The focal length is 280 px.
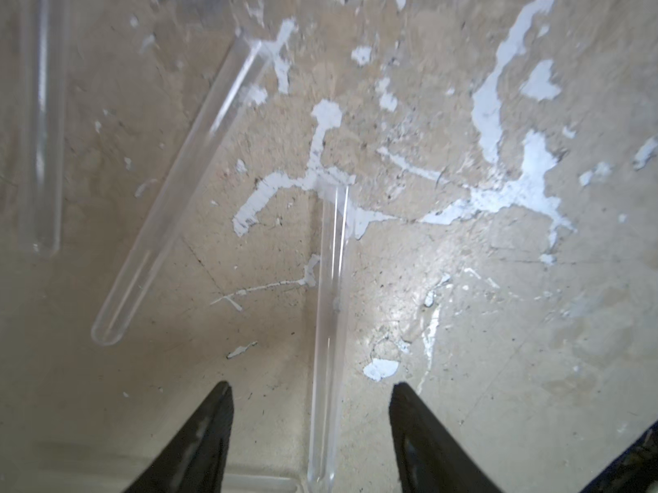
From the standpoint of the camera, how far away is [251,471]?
0.501 feet

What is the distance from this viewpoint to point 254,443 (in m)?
0.150

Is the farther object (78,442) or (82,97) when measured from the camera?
(78,442)

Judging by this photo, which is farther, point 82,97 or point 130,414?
point 130,414

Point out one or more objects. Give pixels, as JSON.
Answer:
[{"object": "thin clear tubes", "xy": [176, 192]}]

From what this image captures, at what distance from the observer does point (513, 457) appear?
154 mm

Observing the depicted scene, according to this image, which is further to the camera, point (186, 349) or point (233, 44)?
point (186, 349)

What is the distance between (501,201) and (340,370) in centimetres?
10.8

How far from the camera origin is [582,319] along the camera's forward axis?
142mm

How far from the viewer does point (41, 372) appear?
0.141m

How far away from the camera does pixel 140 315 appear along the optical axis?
0.449 ft

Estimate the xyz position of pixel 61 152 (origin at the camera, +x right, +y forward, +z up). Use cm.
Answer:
(-12.7, 12.3, 4.2)

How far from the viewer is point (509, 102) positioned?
0.125 meters

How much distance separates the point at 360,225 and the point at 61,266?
151mm

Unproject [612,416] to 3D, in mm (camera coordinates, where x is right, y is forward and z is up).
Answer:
(144, 151, -82)

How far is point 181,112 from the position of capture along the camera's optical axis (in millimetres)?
122

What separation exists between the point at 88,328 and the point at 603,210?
10.08 inches

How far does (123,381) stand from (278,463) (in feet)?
0.308
